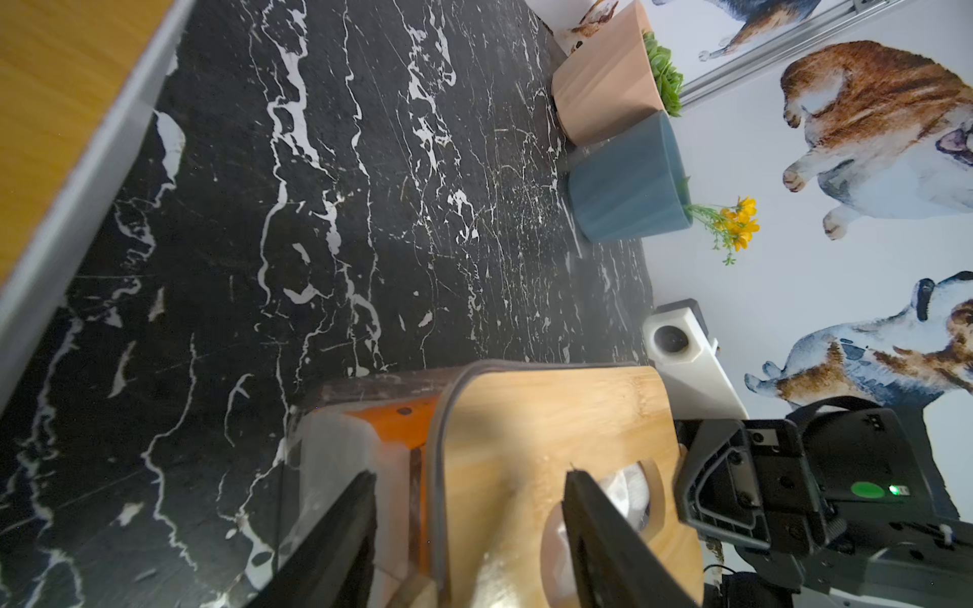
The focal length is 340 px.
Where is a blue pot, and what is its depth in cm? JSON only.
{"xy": [626, 184], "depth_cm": 39.2}
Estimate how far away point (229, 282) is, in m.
0.147
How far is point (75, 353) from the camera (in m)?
0.111
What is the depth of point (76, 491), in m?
0.106
